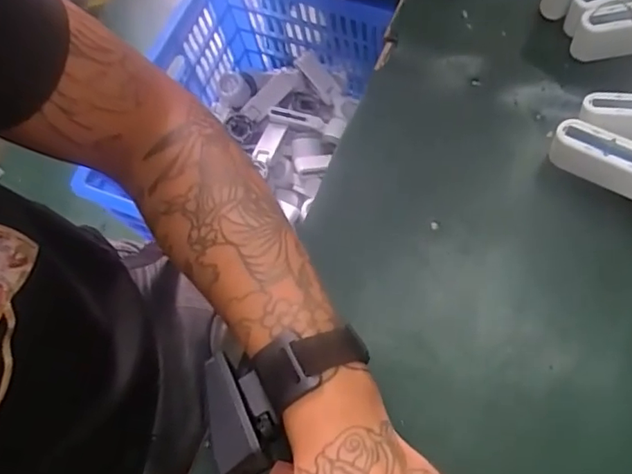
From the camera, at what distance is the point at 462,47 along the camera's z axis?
435mm

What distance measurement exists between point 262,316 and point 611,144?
264mm

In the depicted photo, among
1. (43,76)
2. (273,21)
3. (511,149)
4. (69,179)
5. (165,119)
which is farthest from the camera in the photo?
(273,21)

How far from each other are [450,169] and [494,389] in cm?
17.4

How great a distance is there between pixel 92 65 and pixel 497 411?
325 mm

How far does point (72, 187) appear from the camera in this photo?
794mm

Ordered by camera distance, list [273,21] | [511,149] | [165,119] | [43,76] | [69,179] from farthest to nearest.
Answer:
[273,21], [69,179], [511,149], [165,119], [43,76]

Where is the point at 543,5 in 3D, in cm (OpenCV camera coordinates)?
(18.9, -19.3, 43.3)

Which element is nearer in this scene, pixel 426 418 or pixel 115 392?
pixel 426 418

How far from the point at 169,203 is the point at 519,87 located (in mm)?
278

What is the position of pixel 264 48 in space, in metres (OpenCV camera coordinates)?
(-0.091, -0.346, 1.018)

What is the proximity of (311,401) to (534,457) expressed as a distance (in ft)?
0.534

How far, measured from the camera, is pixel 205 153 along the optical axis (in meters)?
0.355

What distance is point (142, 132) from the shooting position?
1.144 ft

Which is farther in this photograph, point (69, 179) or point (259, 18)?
point (259, 18)

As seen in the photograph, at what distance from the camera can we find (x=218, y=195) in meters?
0.341

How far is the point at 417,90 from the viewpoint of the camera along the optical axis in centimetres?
43.6

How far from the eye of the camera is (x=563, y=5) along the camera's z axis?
0.417 meters

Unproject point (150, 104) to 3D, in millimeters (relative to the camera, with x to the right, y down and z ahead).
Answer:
(-99, -81, 348)

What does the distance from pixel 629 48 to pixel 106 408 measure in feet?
1.578

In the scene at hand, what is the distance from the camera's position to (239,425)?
0.315 meters

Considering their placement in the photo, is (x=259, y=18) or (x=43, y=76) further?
(x=259, y=18)

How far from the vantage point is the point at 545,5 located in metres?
0.432
